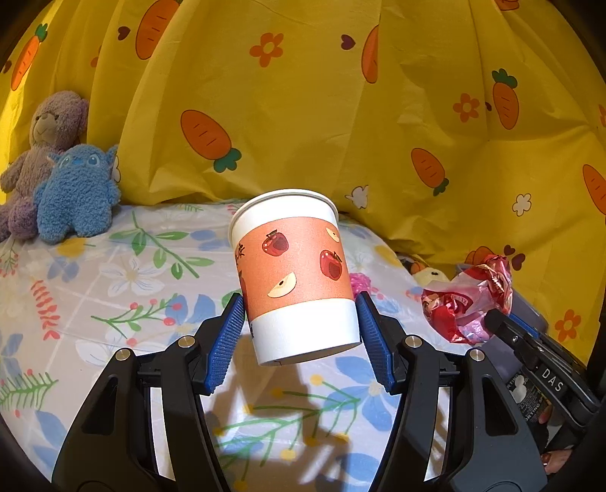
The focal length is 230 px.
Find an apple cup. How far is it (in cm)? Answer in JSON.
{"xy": [285, 238], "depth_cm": 10.7}
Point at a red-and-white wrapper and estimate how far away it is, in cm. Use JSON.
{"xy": [455, 308], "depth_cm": 14.7}
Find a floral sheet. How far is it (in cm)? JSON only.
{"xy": [310, 426], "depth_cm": 15.4}
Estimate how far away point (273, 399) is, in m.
0.172
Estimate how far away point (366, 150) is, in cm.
42.1
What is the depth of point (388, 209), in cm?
55.9
